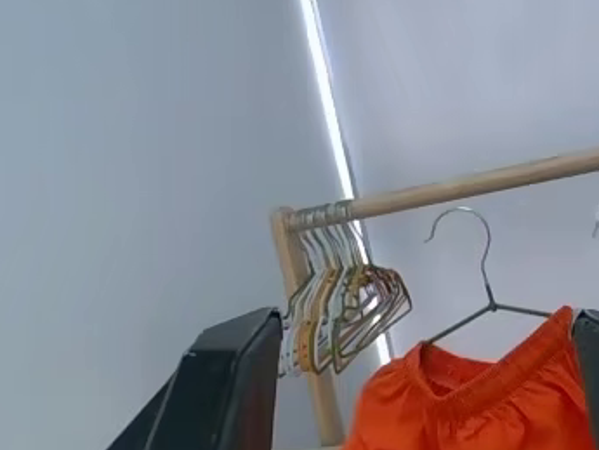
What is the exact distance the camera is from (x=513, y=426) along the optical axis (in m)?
0.413

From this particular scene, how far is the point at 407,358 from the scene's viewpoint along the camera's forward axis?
1.570 ft

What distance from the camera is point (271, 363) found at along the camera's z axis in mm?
93

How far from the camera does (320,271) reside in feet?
3.021

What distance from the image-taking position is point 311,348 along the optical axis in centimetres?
80.8

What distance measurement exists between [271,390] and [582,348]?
0.049 meters

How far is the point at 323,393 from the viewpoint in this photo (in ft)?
2.970

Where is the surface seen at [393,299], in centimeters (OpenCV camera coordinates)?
(13.2, 10.5, 95.2)

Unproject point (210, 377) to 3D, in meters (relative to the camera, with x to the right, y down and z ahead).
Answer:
(-0.010, 0.017, 0.075)

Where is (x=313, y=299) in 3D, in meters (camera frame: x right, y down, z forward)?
(0.019, 0.096, 0.876)

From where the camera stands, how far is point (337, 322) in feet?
2.762

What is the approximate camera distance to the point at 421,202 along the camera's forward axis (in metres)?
0.875

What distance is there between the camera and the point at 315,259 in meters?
0.930
